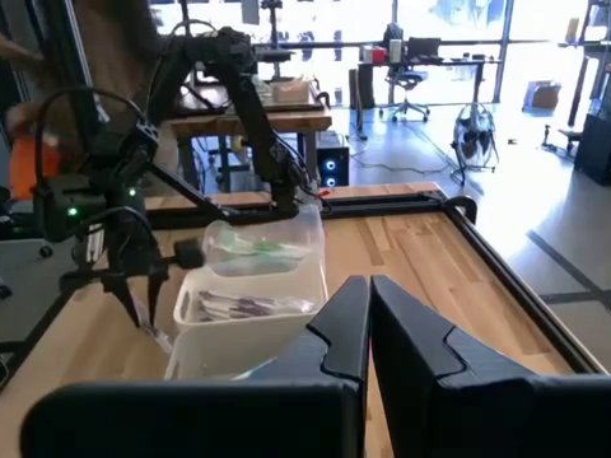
At what distance from the camera does pixel 274,237 appear in m?
~0.86 meters
How distant is pixel 414,180 from pixel 161,347 in m?
~2.91 meters
What's the depth of pixel 161,347 in this frame in m?
~0.59 meters
depth from camera for pixel 405,224
Use m.
~0.89 meters
Of pixel 414,180 and pixel 374,112, which sits deeper in the scene?
pixel 374,112
Which is farther away in this picture, pixel 568,188 or pixel 561,275?
pixel 568,188
